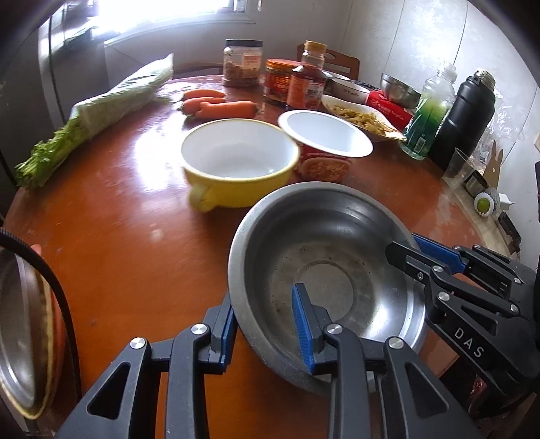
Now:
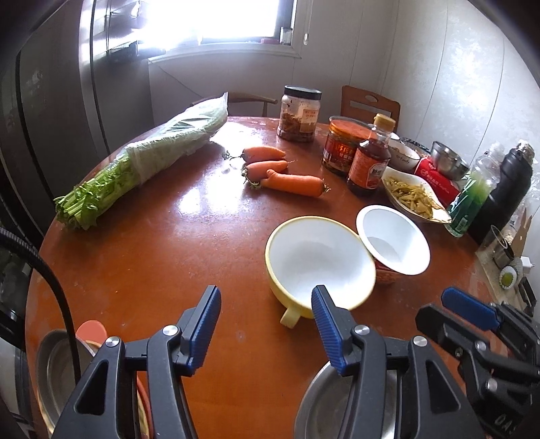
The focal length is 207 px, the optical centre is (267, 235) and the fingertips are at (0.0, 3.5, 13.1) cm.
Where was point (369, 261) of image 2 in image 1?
[292, 145]
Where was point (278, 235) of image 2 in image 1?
[194, 136]
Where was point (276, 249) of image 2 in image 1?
[191, 147]
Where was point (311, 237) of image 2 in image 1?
[232, 139]
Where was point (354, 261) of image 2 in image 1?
[278, 149]
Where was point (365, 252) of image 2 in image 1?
[288, 139]
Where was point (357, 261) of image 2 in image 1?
[280, 149]
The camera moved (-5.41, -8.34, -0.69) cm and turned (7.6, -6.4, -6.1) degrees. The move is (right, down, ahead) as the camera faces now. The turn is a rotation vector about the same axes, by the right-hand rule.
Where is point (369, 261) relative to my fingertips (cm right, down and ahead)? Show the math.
In image 1: (292, 145)
Lens distortion: too large to triangulate
Depth: about 19.7 cm
Right of the camera: about 10.5 cm
Down from the camera: about 2.7 cm
Offset = (right, down, depth) - fingertips = (10.5, 2.7, 19.7) - (0.0, 3.5, 13.1) = (10.5, -0.8, 6.6) cm
Would the fingertips close on that exact spot? no
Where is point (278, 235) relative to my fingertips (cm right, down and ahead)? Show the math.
In image 1: (194, 136)
Lens distortion: too large to triangulate
Depth: about 21.2 cm
Right of the camera = (x - centre x) * depth / focal length = (278 - 267) * 21.2 / 207 = 1.1 cm
Down from the camera = (y - centre y) * depth / focal length = (235 - 235) * 21.2 / 207 = 0.0 cm
Offset = (right, down, depth) - fingertips = (1.1, 0.0, 21.2) - (0.0, 3.5, 13.1) = (1.1, -3.5, 8.1) cm
Would the fingertips close on that exact spot? no
